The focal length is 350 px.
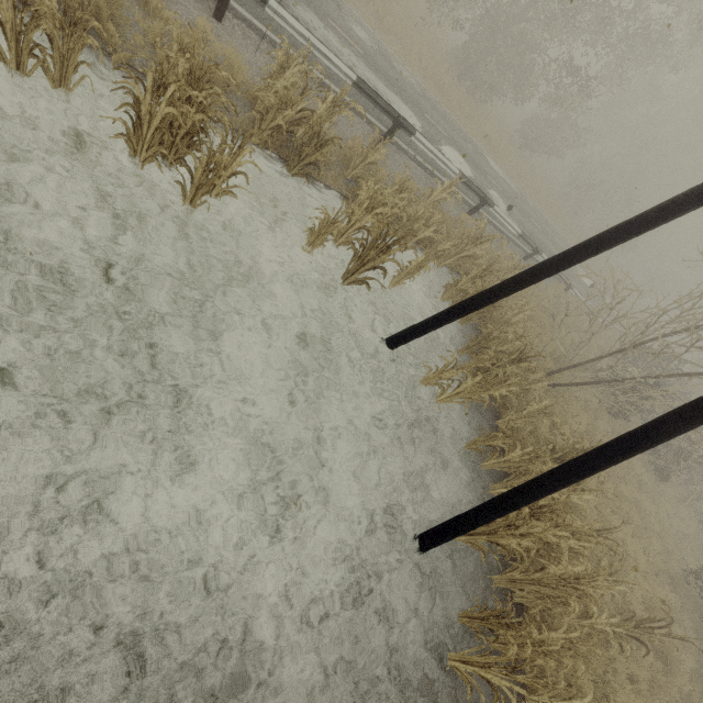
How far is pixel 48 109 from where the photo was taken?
16.1ft

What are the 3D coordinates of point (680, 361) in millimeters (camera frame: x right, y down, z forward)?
(18251, 579, 19500)

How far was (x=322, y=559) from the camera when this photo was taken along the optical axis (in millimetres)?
4809

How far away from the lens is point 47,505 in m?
3.33

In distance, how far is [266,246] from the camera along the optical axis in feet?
21.5

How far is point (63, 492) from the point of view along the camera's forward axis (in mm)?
3434

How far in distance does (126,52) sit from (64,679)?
25.5ft

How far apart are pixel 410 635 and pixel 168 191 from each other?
25.5ft

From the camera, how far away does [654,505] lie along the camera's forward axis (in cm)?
1423

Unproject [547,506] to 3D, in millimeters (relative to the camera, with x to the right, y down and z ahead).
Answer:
(3423, 2714, 6137)

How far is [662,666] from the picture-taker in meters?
8.96

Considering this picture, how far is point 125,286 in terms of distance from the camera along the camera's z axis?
15.1 feet

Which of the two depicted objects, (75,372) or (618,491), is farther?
(618,491)

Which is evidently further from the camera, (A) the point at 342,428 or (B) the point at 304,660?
(A) the point at 342,428

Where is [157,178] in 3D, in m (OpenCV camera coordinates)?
(-3.10, -2.76, 5.61)

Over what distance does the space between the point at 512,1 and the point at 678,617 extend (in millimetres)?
28757

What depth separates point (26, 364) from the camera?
3650mm

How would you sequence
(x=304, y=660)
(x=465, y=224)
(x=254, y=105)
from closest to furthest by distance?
(x=304, y=660) → (x=254, y=105) → (x=465, y=224)

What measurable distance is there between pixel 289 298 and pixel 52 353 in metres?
3.48

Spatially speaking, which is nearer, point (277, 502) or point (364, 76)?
point (277, 502)

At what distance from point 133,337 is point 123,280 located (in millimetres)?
829

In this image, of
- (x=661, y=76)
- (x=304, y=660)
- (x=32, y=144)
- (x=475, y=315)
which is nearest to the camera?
(x=304, y=660)
